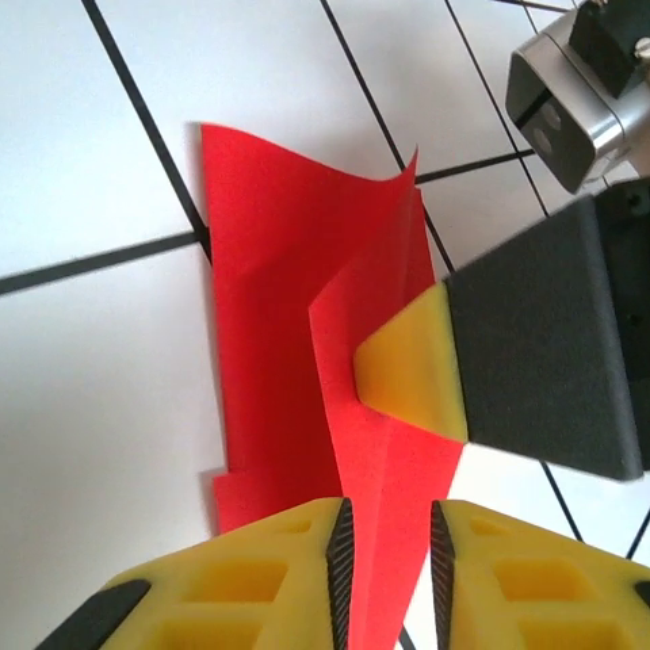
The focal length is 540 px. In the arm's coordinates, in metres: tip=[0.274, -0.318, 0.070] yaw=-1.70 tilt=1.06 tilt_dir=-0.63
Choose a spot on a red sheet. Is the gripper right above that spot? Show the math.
Red sheet: at (322, 251)
Going straight down, the gripper lands at: (234, 533)
Error right in the image ≈ 0.020 m
Error up in the image ≈ 0.089 m
Image right, in the arm's axes = (cos(yaw), sin(yaw)) = (cos(-1.70), sin(-1.70)) = (-0.129, -0.992)
Image up, in the arm's axes = (-sin(yaw), cos(yaw)) = (0.992, -0.129)
Move = error right × image right + error up × image up = 0.020 × (-0.129, -0.992) + 0.089 × (0.992, -0.129) = (0.086, -0.031) m
Target = tip + move = (0.274, -0.318) + (0.086, -0.031) = (0.360, -0.349) m
Distance to move = √(0.086² + (-0.031)²) = 0.091 m
Lined up (within 0.02 m)? 0.091 ≥ 0.02, so no
